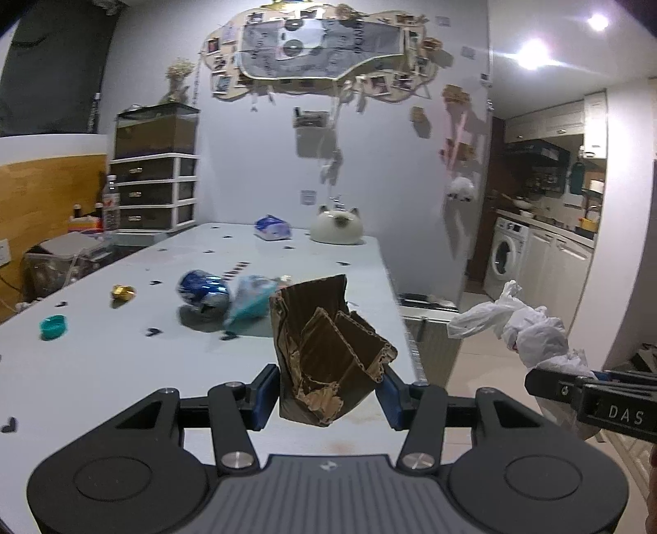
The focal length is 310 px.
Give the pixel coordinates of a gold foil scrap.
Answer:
[122, 293]

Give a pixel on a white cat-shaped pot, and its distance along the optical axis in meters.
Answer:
(336,225), 0.962 meters

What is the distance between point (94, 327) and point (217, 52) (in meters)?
1.204

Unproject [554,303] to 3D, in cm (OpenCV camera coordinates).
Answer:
(168.9, 1.8, 183.1)

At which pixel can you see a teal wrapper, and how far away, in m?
[251, 302], 0.429 m

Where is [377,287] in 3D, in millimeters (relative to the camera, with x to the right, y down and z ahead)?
(106, -29, 653)

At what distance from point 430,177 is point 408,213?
0.562ft

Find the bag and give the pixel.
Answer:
[529,324]

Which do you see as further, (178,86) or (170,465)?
(178,86)

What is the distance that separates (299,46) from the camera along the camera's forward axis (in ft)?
2.879

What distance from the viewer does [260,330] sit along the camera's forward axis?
0.436 meters

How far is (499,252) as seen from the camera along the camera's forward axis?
2.720 metres

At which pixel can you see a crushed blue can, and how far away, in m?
(203, 289), 0.417 m

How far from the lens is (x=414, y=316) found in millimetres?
1045

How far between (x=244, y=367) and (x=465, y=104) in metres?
1.188

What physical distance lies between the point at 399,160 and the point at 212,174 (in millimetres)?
750

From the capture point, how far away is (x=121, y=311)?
438 millimetres

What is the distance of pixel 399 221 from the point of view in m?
1.138

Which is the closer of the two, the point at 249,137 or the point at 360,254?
the point at 360,254

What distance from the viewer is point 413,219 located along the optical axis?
3.707 ft

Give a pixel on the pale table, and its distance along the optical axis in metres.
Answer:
(102, 369), 0.298 metres

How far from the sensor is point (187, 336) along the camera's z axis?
39.8cm
